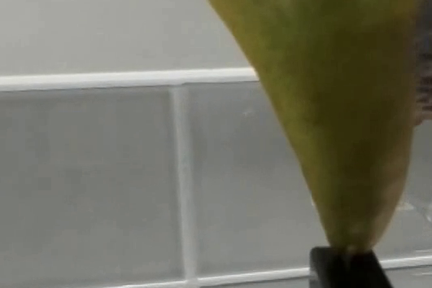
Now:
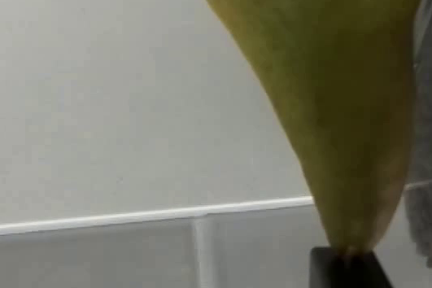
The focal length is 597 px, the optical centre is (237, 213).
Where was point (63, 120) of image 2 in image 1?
out of view
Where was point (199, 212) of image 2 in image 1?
[176, 80]
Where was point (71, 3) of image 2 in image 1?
out of view
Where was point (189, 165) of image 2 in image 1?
[167, 34]
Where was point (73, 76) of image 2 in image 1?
out of view
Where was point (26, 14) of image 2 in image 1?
out of view
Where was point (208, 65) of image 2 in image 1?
out of view
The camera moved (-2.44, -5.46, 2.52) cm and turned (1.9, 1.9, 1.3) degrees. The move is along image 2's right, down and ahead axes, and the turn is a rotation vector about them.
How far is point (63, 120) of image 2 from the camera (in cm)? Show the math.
Same point in image 1: out of view, so can't triangulate
Depth by eye ≈ 25.1 cm
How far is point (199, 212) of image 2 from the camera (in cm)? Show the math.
Same point in image 1: (176, 80)
Lens distortion: small
With the camera's turn undone = (176, 80) rotated by (-1.9, -1.9, -1.3) degrees = (154, 102)
Shift in y = 102 - 212 = -110 px
Pixels from centre = 102 - 213 = -111 px
Depth = (focal length * move down - pixels from centre * move ahead) / shift = (597 * (-5.46) - (-111) * 2.52) / (-110) = (-3259.62 - (-279.72)) / (-110) = -2979.9 / (-110) = 27.1 cm
